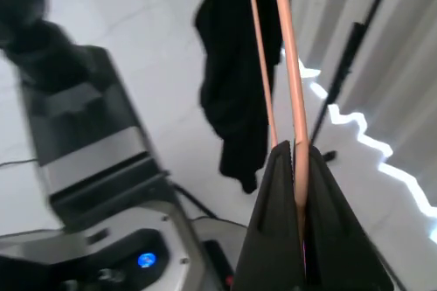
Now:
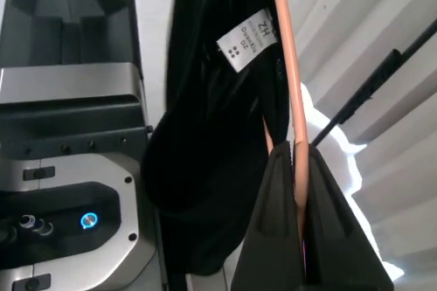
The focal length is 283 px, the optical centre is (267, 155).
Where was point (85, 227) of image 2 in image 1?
[145, 265]
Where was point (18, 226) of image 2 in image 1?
[98, 280]
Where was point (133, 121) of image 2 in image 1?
[151, 171]
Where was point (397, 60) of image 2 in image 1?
[361, 31]
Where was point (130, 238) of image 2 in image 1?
[182, 262]
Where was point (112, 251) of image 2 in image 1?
[171, 276]
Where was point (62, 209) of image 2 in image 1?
[124, 257]
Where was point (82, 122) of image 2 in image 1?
[115, 186]
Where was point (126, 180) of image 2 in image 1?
[163, 219]
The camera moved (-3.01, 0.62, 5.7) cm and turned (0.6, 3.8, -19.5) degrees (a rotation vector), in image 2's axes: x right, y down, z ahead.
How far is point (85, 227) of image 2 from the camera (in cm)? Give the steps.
Same point in image 1: (145, 265)
Lens distortion: small
Corrected for the turn = (145, 265) rotated by (-0.6, -3.8, 19.5) degrees = (90, 220)
Disparity in y = 220 - 227 = -7 px, too small to triangulate
Estimated depth ≈ 27.4 cm
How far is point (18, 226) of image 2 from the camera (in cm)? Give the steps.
Same point in image 1: (98, 280)
Lens distortion: too large to triangulate
Estimated depth ≈ 25.5 cm
